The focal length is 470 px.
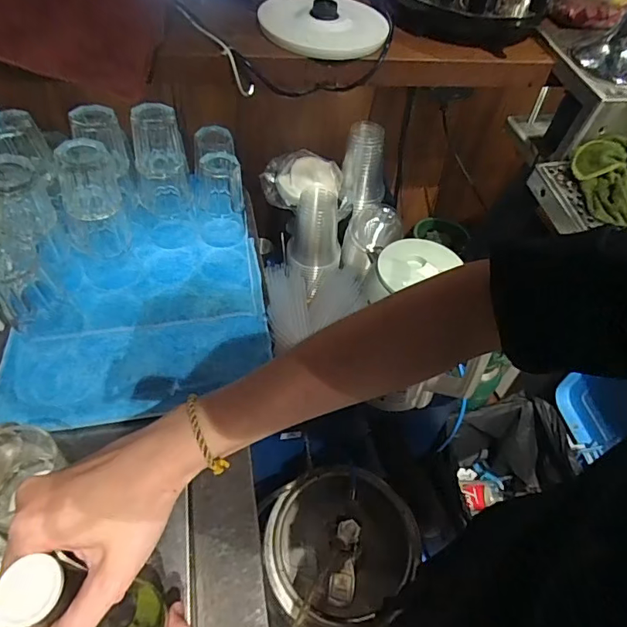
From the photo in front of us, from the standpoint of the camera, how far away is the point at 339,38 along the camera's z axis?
541mm

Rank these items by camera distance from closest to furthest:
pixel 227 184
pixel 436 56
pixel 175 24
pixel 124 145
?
pixel 175 24 → pixel 436 56 → pixel 124 145 → pixel 227 184

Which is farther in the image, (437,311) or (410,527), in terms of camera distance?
(410,527)

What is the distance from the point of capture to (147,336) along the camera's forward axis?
0.670 meters

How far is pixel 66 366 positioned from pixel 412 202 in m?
0.752

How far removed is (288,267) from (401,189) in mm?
416

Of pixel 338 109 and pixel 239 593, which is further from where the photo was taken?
pixel 338 109

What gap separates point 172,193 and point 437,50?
44.9 centimetres

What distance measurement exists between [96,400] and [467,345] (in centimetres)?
48.0

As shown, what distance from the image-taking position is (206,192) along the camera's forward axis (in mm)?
778

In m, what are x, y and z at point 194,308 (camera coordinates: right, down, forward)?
(-0.177, -0.010, 0.704)

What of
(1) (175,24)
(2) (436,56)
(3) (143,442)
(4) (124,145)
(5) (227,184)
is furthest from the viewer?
(5) (227,184)

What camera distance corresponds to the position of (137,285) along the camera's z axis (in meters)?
0.725

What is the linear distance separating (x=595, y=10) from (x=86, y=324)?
0.859 m

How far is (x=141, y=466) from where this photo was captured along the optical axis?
28.1 centimetres

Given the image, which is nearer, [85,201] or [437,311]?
[437,311]

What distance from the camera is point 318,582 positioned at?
2.454 ft

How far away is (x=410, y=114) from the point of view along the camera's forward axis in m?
0.828

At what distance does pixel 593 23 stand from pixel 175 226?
2.329 ft

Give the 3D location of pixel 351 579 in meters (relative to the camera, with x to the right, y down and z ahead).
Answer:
(0.054, 0.372, 0.689)

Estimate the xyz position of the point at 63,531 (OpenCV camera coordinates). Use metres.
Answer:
(-0.134, 0.116, 0.264)

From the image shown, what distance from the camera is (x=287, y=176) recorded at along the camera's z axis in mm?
848

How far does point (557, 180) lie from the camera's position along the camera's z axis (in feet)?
1.898
